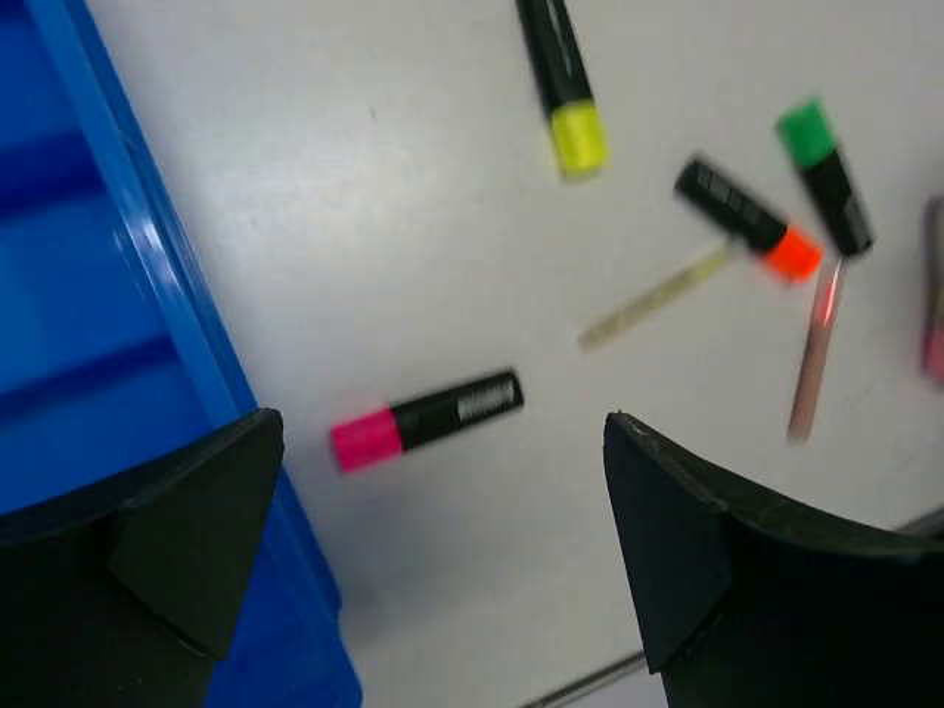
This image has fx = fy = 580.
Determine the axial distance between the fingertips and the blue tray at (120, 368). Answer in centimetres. About 8.8 cm.
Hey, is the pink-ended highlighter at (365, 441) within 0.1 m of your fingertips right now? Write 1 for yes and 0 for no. 0
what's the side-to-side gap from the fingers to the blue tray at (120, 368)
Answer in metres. Left by 0.158 m.
